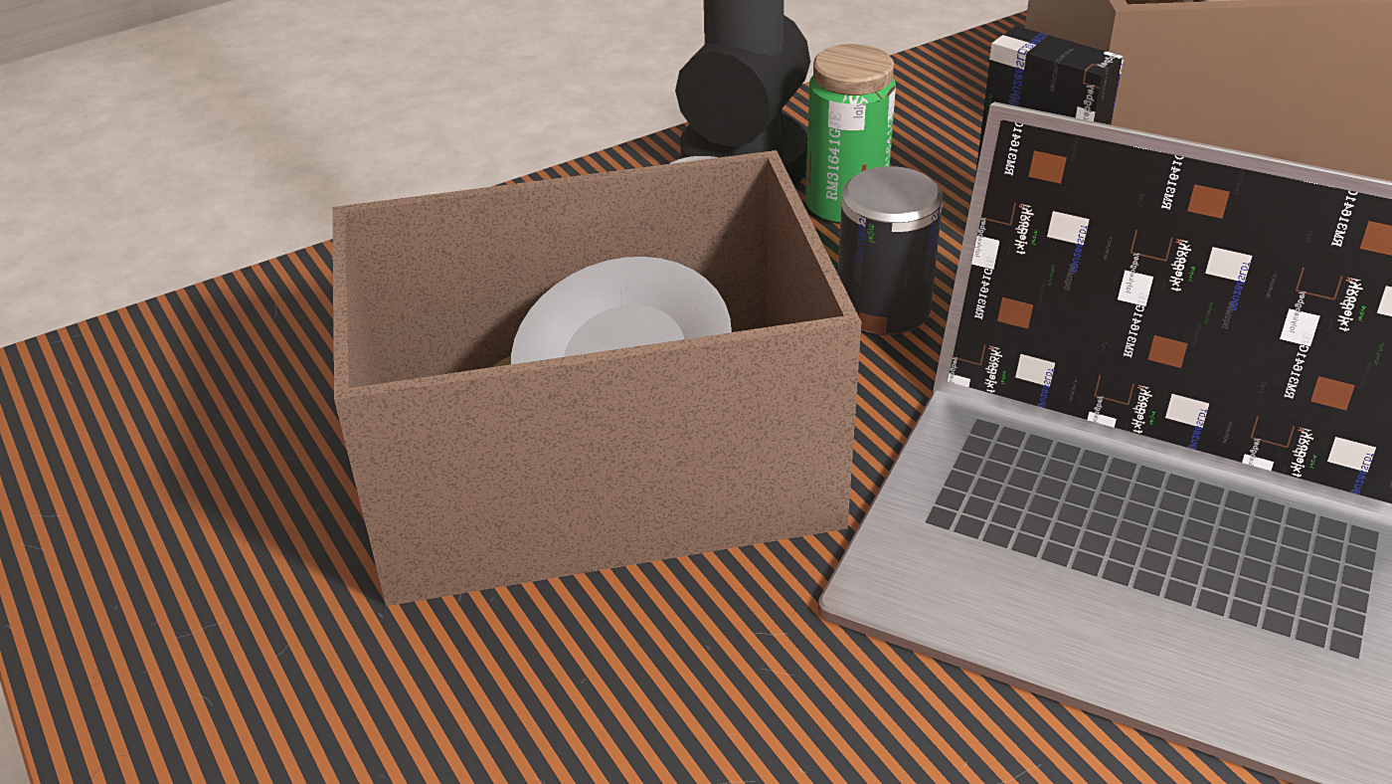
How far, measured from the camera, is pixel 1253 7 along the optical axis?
1105mm

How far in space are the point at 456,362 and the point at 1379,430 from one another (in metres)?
0.619

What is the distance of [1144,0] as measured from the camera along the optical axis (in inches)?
53.63

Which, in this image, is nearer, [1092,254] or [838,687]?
[838,687]

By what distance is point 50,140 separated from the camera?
258.1cm

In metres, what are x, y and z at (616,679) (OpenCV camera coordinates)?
(-0.047, 0.170, 0.821)

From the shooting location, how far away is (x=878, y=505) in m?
0.909

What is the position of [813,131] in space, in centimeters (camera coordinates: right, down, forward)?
(9.7, -21.5, 114.4)

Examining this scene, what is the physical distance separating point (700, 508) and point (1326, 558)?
0.392 meters

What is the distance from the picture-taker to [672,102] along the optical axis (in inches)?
103.79

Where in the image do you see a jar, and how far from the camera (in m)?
(847, 121), 1.117 m

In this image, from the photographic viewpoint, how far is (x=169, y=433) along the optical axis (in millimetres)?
999

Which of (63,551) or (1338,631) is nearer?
(1338,631)

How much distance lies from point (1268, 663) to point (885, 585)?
8.83 inches

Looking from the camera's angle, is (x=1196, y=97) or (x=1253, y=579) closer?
(x=1253, y=579)

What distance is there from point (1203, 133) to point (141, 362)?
0.886 m

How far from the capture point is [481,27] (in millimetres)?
2906

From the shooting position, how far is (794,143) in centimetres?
122.3
